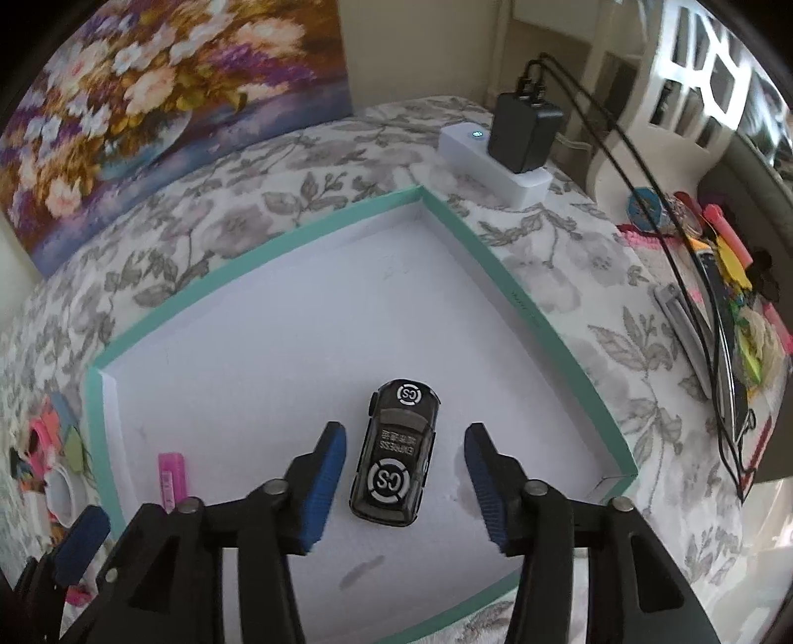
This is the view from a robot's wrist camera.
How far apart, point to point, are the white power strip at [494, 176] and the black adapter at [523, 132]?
Looks like 5.5 cm.

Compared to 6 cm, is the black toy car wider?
nope

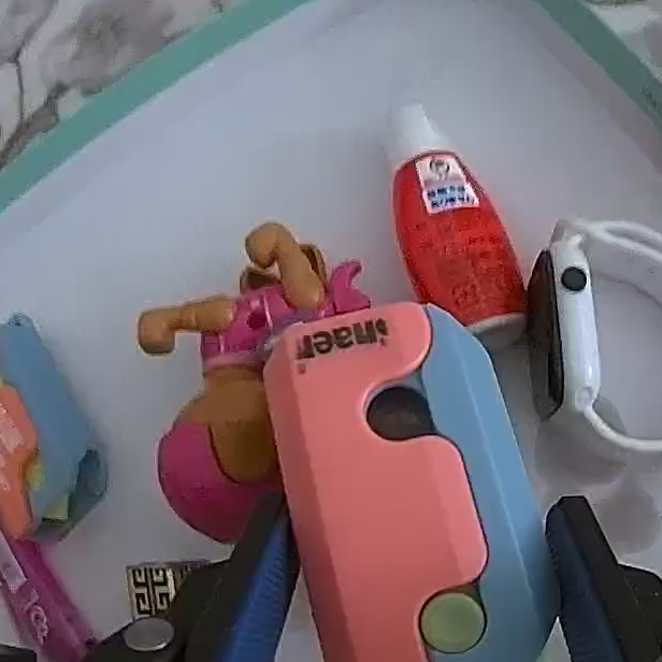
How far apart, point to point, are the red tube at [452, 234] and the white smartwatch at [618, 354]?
Looks like 5.3 cm.

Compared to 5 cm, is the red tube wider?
nope

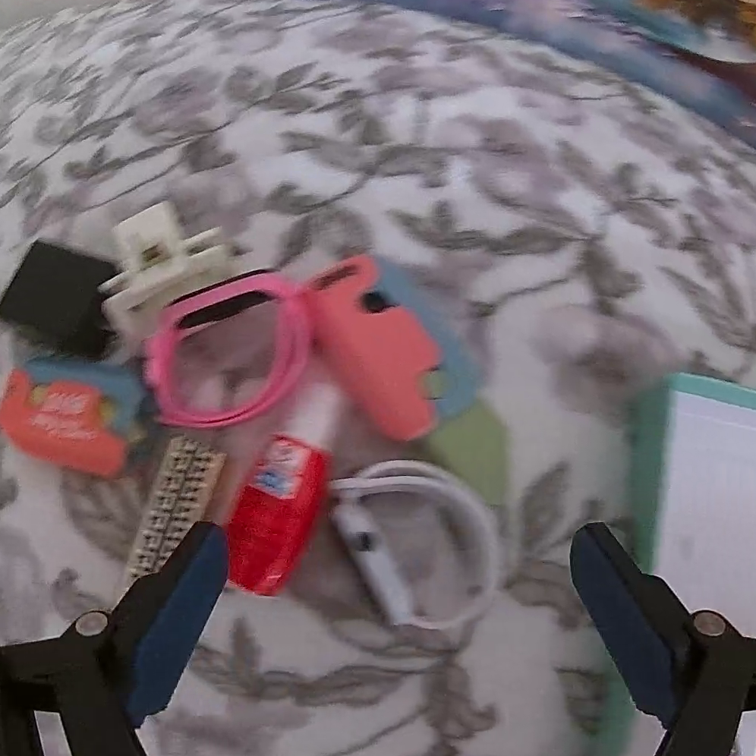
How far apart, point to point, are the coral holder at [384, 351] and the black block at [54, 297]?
Looks like 13.8 cm.

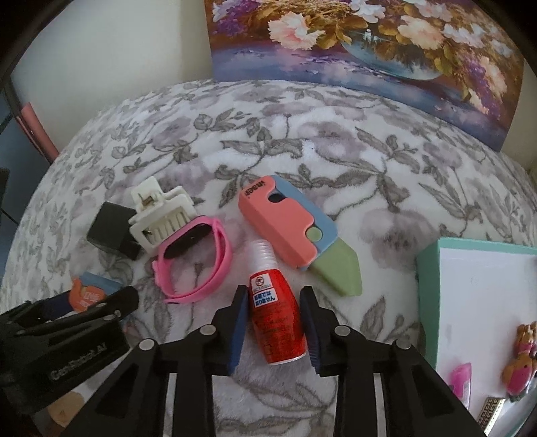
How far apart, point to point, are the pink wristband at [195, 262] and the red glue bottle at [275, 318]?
Looks like 7.5 cm.

